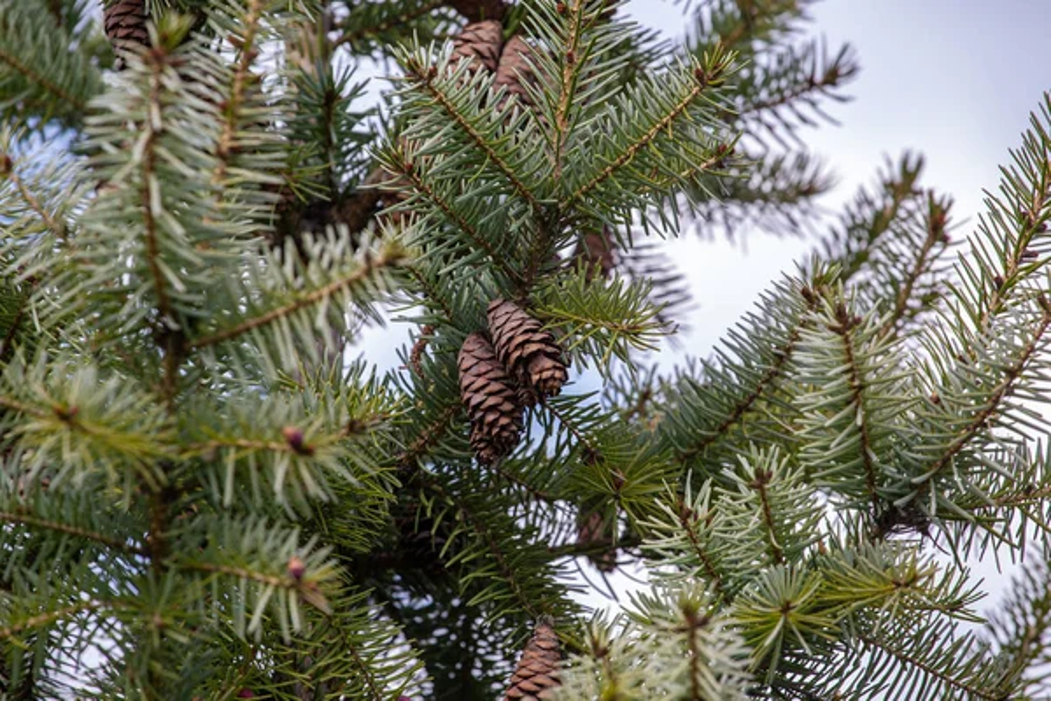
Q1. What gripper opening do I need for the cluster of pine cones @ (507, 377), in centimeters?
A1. 5.1 centimeters

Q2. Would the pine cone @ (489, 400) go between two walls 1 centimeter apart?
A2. No

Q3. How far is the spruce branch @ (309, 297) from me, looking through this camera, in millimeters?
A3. 663 millimeters

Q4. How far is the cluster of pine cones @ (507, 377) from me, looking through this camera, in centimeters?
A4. 81.5 centimeters

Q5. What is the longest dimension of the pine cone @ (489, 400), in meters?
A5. 0.060 meters

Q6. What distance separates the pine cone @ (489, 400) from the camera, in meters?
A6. 0.808 meters

